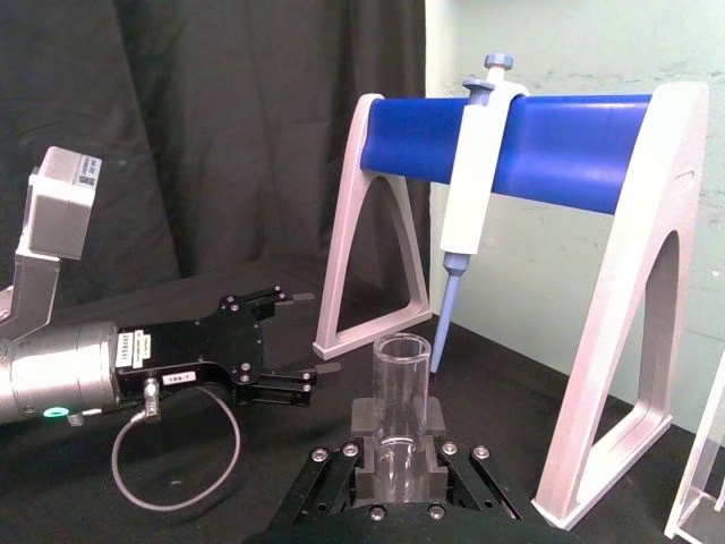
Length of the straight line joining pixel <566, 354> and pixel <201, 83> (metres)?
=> 0.757m
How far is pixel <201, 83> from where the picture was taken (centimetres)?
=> 66.8cm
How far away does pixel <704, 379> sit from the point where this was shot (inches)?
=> 24.7in
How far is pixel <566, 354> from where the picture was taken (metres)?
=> 0.794m
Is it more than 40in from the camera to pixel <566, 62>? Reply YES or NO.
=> NO
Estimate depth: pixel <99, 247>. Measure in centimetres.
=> 64.9cm
